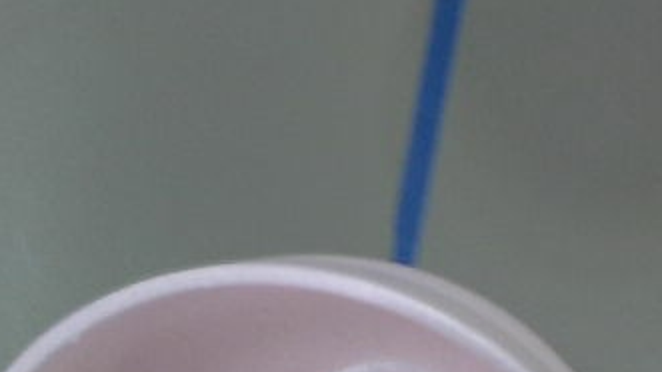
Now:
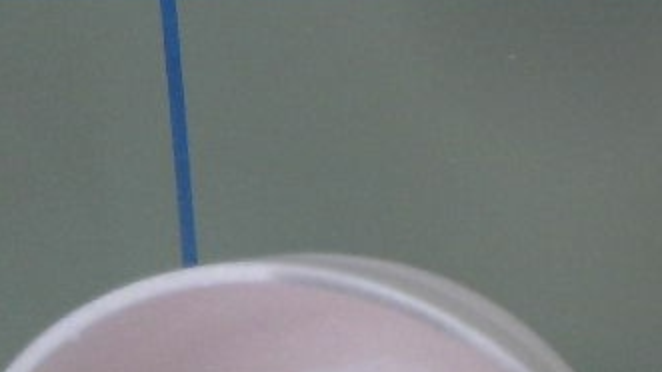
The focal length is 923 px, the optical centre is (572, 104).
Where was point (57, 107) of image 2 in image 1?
out of view
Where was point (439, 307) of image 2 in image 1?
moved
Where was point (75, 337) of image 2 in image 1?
moved
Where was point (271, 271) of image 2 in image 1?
moved
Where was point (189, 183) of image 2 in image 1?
out of view
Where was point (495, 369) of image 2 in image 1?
moved
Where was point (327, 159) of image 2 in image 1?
out of view
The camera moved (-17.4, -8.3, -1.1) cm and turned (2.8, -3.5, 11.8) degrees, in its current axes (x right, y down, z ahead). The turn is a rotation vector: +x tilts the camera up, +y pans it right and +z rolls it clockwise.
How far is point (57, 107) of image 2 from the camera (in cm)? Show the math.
In image 1: out of view, so can't triangulate
Depth by eye ≈ 48.0 cm
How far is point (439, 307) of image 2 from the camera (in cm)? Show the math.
In image 1: it moved, so can't triangulate
Depth by eye ≈ 18.2 cm
